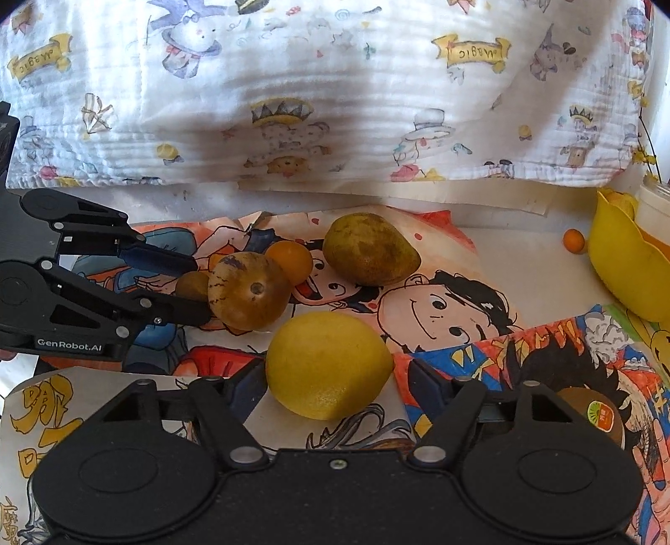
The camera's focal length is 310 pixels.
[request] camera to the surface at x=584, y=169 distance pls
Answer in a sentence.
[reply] The camera is 257 mm from the surface at x=584, y=169.
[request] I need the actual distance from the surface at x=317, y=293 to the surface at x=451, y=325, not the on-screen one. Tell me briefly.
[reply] Roughly 103 mm in a straight line.
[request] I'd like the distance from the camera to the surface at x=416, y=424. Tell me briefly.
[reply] 159 mm or so.
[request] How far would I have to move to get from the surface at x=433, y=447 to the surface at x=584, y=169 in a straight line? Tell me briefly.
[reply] Close to 372 mm.
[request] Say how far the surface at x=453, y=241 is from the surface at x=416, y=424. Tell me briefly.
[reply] 191 mm
